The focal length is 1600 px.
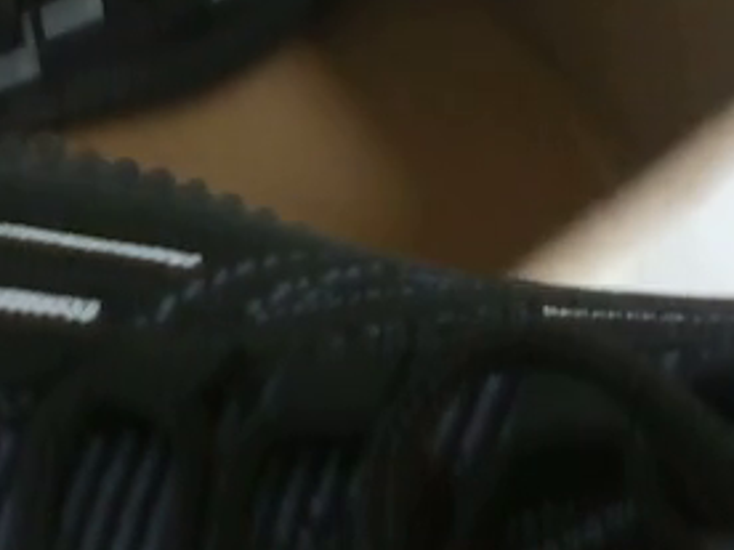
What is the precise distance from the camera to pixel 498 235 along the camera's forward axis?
0.436m

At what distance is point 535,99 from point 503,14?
1.03 inches

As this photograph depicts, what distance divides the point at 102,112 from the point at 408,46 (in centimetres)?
9.2

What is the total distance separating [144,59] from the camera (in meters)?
0.400

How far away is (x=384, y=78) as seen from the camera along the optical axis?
17.54 inches

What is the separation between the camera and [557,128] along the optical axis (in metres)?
0.450

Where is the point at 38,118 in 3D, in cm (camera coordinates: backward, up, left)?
(-39.0, 3.9, 8.1)

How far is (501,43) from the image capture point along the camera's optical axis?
1.497ft

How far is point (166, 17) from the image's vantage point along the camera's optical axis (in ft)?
1.294

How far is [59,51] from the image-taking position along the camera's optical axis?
1.246ft

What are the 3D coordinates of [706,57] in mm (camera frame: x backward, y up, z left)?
(-393, 51, -79)

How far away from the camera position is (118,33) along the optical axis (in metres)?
0.388

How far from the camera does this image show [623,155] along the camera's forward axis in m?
0.443

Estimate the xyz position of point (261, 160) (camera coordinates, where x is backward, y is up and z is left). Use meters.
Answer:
(-0.430, 0.031, 0.028)
